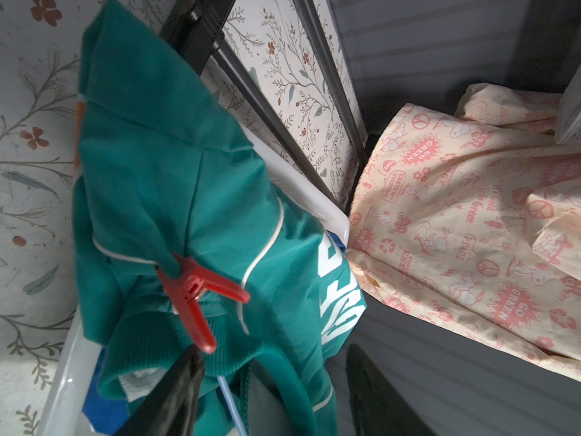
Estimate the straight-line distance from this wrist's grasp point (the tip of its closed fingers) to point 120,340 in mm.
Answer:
72

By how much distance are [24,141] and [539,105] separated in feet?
2.30

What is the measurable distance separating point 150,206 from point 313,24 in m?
0.36

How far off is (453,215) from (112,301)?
0.55 metres

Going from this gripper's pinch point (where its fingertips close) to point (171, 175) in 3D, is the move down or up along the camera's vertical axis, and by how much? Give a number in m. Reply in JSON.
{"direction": "up", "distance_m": 0.068}

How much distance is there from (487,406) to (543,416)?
9.9cm

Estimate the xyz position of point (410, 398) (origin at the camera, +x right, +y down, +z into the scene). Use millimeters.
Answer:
(329, 467, 707)

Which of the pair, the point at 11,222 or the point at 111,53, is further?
the point at 11,222

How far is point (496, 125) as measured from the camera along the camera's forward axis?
1.638 ft

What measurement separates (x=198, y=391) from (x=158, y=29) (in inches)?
10.31

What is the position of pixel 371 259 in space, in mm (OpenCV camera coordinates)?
(162, 80, 511)

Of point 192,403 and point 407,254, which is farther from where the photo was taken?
point 407,254

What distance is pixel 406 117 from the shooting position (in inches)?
20.32

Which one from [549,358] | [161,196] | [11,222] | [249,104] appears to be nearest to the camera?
[161,196]

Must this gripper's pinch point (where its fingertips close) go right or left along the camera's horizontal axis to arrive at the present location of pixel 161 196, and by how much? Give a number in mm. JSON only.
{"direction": "left", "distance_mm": 51}

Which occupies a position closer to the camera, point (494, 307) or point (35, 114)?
point (35, 114)

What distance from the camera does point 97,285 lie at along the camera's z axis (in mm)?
108

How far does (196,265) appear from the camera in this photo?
0.373 ft

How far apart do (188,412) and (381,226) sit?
1.676 feet

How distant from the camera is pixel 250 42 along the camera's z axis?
29.8 centimetres

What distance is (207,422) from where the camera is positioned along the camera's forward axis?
0.19m

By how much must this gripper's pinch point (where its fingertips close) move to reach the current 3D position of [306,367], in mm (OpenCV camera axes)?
(20, 66, 110)

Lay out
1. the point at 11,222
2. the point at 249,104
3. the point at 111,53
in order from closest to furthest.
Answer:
the point at 111,53, the point at 11,222, the point at 249,104

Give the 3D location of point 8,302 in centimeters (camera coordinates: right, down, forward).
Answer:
(-20.1, 5.7, 15.8)

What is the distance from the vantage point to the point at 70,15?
159 millimetres

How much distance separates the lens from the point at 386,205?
0.56 metres

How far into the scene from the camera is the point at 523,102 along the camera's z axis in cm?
47.2
